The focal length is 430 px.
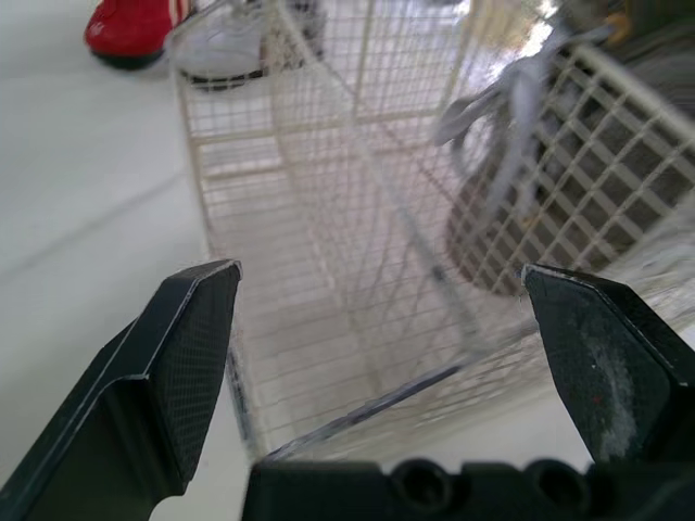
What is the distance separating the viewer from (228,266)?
94mm

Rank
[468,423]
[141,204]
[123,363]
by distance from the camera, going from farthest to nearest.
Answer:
[141,204], [468,423], [123,363]

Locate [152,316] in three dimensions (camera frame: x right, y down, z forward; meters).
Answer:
(-0.031, 0.009, 0.067)

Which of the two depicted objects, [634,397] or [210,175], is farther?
[210,175]

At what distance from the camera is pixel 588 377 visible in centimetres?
7.6

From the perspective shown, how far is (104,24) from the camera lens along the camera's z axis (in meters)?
0.382

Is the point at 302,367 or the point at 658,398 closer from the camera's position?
the point at 658,398

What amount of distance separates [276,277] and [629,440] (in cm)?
22.7

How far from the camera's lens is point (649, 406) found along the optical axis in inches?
2.44

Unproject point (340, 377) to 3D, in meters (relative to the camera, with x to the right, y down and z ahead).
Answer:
(-0.005, 0.063, 0.232)

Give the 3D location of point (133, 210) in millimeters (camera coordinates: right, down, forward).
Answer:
(-153, -36, 298)

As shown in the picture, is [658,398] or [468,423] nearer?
[658,398]

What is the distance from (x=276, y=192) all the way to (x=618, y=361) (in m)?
0.278

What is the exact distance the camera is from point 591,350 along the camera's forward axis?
0.075m

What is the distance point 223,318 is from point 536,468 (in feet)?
0.206

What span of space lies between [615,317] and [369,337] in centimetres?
18.4

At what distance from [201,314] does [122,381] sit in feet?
0.066

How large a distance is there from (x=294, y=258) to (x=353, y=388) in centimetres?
9.7

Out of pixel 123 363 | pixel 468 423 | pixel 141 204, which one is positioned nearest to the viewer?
pixel 123 363

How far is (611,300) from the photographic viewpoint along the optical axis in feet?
0.240

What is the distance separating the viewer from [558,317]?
0.087 m

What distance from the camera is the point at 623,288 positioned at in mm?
78

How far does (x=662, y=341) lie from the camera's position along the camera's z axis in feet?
0.212
